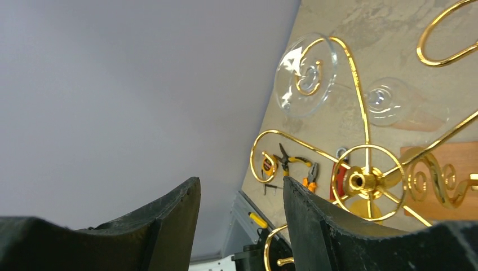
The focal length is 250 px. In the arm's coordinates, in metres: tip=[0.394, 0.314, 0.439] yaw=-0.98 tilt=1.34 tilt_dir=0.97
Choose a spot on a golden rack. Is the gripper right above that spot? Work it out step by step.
Golden rack: at (366, 182)
Spot straight below the gripper: (475, 203)
Error right in the image ≈ 0.027 m (as if seen from straight overhead; perspective puts the point's pixel left of the landing spot)
Error up in the image ≈ 0.004 m
Image right, in the arm's axes = (cos(yaw), sin(yaw)) = (cos(-0.98), sin(-0.98)) = (0.557, -0.830)
Image up, in the arm's axes = (-sin(yaw), cos(yaw)) = (0.830, 0.557)
Move = error right × image right + error up × image up = 0.027 × (0.557, -0.830) + 0.004 × (0.830, 0.557) = (0.018, -0.020) m
Target = tip + move = (0.394, 0.314) + (0.018, -0.020) = (0.412, 0.294) m
Distance to move = √(0.018² + (-0.020)²) = 0.027 m
Lined up (within 0.02 m)? 0.027 ≥ 0.02, so no
